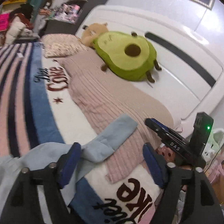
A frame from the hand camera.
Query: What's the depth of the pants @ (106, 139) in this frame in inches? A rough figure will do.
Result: ~10 inches
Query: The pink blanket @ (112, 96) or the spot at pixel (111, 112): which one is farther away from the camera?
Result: The pink blanket @ (112, 96)
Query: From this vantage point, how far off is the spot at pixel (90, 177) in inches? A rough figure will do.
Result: ~8 inches
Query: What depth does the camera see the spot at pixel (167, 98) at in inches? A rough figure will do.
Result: ~21 inches
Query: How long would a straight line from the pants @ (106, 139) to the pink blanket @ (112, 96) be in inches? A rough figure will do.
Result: ~7 inches
